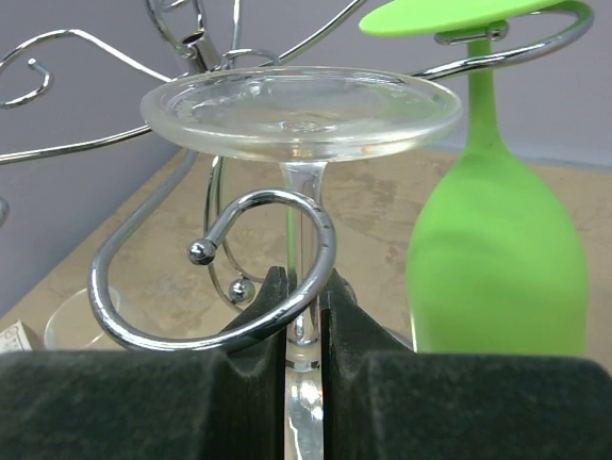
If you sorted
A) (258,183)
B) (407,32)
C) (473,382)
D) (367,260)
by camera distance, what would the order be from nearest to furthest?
1. (473,382)
2. (407,32)
3. (367,260)
4. (258,183)

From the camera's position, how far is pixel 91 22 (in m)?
0.660

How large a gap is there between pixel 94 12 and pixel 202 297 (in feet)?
1.624

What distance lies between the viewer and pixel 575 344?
0.176 metres

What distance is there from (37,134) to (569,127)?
0.746 m

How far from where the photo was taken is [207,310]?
512mm

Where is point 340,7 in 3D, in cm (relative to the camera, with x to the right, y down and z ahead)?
(4.6, -30.1, 56.4)

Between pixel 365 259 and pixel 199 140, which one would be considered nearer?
pixel 199 140

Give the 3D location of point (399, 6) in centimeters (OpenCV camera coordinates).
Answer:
(3.3, -7.7, 14.4)

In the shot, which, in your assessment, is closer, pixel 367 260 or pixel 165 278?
pixel 367 260

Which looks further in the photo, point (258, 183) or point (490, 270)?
point (258, 183)

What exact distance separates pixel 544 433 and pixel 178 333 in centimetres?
50.9

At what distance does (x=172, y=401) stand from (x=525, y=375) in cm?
2.9

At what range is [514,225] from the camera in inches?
6.16

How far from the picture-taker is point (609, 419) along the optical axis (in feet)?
0.102

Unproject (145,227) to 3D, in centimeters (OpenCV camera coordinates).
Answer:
(-25.4, -0.4, 66.2)

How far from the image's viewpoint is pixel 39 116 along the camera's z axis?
2.053 ft

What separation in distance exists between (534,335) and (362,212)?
40.0cm

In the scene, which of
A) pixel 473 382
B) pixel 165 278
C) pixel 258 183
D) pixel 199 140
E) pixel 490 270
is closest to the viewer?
pixel 473 382

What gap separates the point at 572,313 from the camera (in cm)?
16.7

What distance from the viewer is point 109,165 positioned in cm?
73.2

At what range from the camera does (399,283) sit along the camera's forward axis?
0.466 meters

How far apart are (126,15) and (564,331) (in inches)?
30.94
